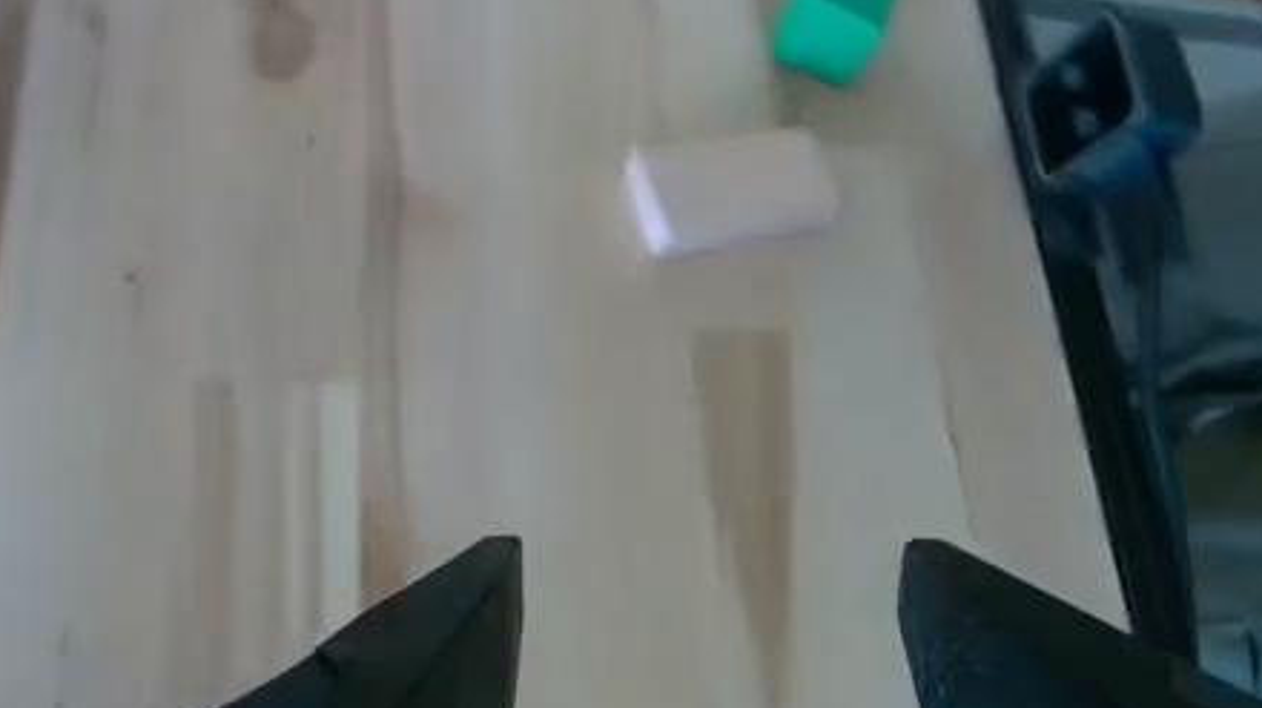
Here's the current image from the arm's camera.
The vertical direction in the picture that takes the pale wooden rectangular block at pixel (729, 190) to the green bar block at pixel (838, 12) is up.
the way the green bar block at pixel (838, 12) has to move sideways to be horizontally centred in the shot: left.
